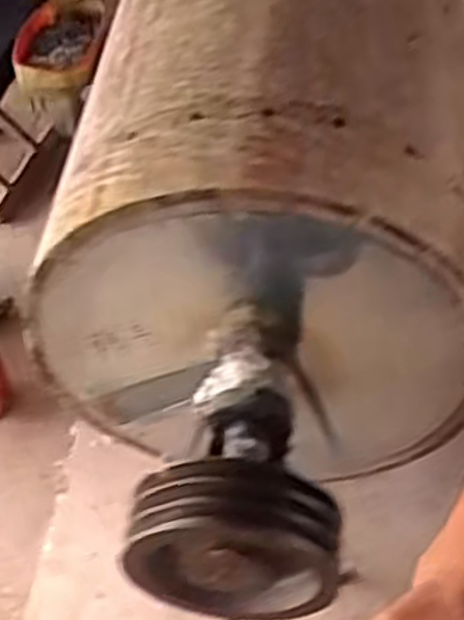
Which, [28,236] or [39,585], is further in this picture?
[28,236]

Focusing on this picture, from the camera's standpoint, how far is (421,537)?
144.7 cm

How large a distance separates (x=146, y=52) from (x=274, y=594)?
0.694 m

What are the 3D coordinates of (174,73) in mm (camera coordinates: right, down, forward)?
(-70, -286, 1137)

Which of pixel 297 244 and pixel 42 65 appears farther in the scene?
pixel 42 65

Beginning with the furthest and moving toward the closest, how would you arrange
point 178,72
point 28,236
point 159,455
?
point 28,236 → point 159,455 → point 178,72

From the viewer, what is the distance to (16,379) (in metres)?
1.579

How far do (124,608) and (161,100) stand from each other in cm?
75.4

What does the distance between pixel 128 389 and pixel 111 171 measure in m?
0.325

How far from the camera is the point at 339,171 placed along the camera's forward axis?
99.7 cm

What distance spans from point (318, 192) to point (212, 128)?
5.71 inches

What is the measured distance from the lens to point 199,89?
1089 millimetres

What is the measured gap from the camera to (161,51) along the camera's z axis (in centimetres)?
117.6

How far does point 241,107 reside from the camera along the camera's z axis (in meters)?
1.041

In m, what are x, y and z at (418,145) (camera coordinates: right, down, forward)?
(0.221, -0.194, 1.098)

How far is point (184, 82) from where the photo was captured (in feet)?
3.647

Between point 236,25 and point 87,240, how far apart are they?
34.4 centimetres

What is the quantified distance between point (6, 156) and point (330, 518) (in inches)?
50.75

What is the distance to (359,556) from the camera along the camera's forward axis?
1.421 m

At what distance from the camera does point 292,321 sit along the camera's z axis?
1.175m

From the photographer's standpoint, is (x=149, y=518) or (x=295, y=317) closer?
(x=149, y=518)

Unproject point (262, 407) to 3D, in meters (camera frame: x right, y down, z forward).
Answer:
(0.037, 0.118, 1.103)

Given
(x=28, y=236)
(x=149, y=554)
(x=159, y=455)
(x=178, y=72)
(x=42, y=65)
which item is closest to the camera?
(x=149, y=554)
